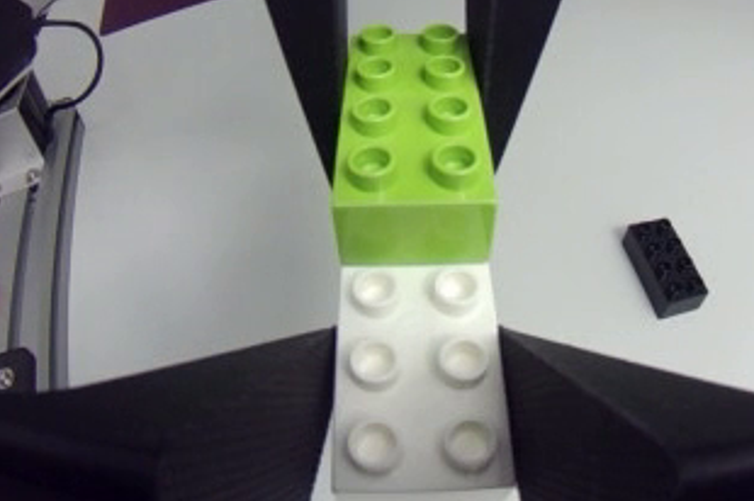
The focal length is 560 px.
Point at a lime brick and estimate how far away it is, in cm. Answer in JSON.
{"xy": [414, 203], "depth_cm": 10.4}
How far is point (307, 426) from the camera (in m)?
0.08
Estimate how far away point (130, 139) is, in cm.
44.5
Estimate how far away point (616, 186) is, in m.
0.39
